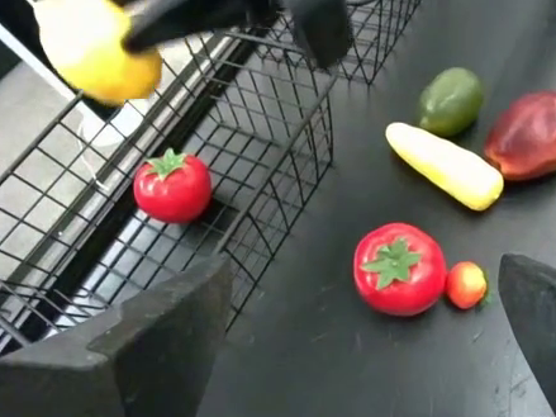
**Question:** Can you confirm whether the red tomato at pixel <400, 271> is narrower than 10 centimetres? Answer in JSON.
**Answer:** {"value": true}

**Question:** which direction does the red apple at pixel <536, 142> need to be dragged to reach the red tomato at pixel <400, 271>, right or left? Answer in JSON.
**Answer:** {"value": "left"}

**Question:** The red tomato at pixel <400, 271> doesn't move. Which direction in the frame, up or down, does the red apple have to travel to reach it? Answer in JSON.
**Answer:** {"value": "down"}

